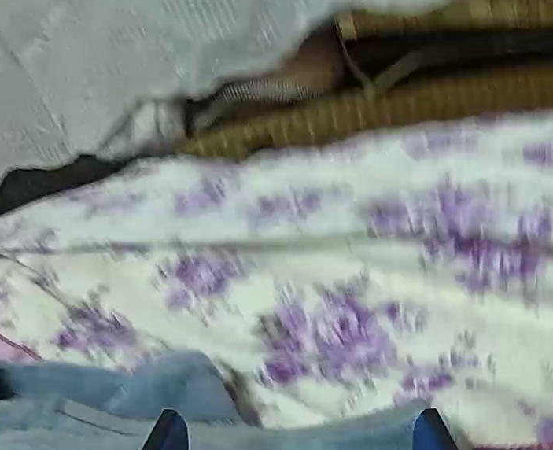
The distance from the camera to the spot at pixel <164, 436> is 99 mm.
The distance from the camera to the spot at pixel <101, 9> is 457 mm.
The distance from the camera to the spot at pixel <72, 65> is 497 mm.
The distance from the camera to the spot at pixel <351, 169> is 302 mm.
The distance from the camera to the spot at pixel <144, 286> is 285 mm.
The distance from the camera to the spot at pixel <228, 261> is 269 mm.
Relative to the camera, the spot at pixel <51, 219> sits at a depth of 420 mm.
The estimated distance from the spot at pixel <51, 219> to the spot at pixel <351, 169> is 284 mm.
